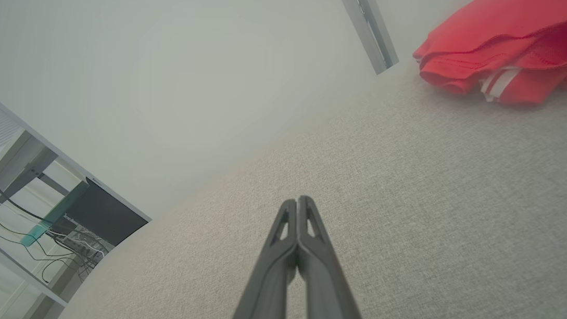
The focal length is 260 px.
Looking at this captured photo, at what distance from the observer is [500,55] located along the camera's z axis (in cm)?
20.3

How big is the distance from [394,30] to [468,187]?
62.9cm

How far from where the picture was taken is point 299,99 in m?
0.76

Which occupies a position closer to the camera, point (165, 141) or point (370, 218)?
point (370, 218)

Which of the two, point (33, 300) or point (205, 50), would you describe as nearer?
point (205, 50)

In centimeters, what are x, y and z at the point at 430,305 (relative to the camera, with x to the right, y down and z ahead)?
(8.9, 8.9, 14.4)

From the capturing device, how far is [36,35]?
2.234ft

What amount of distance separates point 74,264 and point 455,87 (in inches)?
103.25

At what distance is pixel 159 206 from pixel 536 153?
3.396ft

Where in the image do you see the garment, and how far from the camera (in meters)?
(529, 42), 0.186 meters

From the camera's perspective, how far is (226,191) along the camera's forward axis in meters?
0.44

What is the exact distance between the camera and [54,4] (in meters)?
0.65

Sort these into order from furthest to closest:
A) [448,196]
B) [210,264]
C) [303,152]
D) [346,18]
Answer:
[346,18] → [303,152] → [210,264] → [448,196]

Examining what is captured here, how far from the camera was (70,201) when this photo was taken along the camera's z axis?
1360mm

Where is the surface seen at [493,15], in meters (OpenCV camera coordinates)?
(0.193, -0.133, 0.233)

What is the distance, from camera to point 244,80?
29.24 inches

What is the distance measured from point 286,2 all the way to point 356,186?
578mm

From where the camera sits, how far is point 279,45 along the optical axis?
70.0 cm
